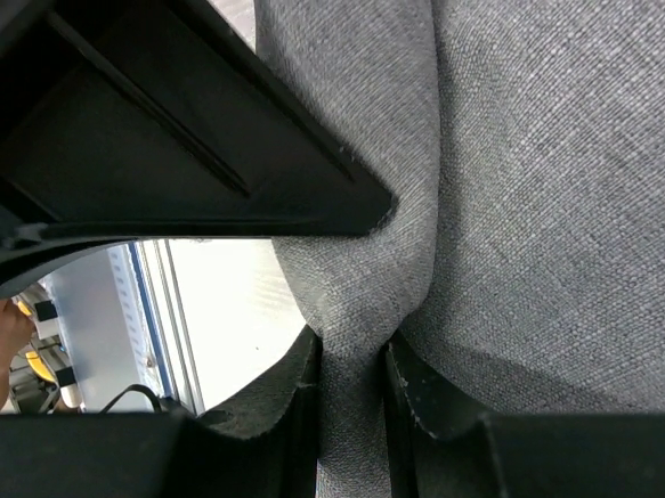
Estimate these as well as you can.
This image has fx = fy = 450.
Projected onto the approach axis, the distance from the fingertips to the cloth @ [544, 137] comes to 0.005 metres.
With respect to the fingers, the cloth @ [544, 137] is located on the right.
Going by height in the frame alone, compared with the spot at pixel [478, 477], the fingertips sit higher.
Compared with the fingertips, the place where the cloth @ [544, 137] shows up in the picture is higher.
